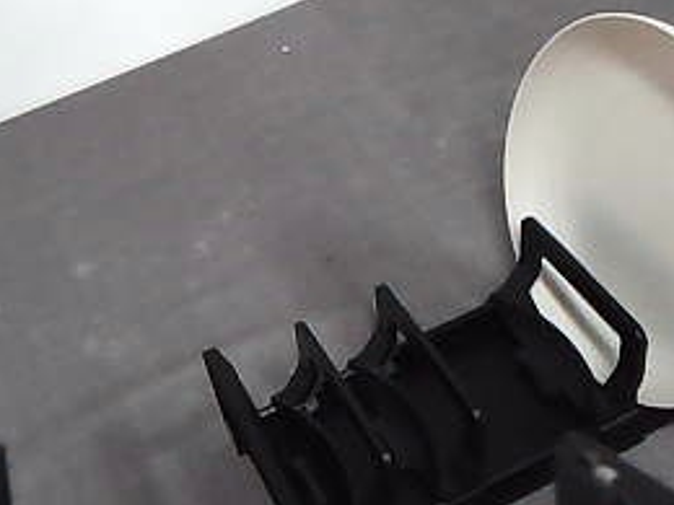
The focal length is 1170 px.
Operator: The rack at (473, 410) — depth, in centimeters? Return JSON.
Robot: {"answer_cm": 56.6}
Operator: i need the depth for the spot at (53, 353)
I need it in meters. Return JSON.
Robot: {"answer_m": 0.734}
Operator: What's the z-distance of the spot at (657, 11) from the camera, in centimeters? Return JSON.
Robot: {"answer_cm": 87.7}
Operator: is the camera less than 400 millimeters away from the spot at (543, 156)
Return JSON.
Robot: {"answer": false}
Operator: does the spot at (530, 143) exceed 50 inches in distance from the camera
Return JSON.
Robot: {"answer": false}
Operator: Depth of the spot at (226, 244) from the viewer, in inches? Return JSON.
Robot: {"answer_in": 30.7}
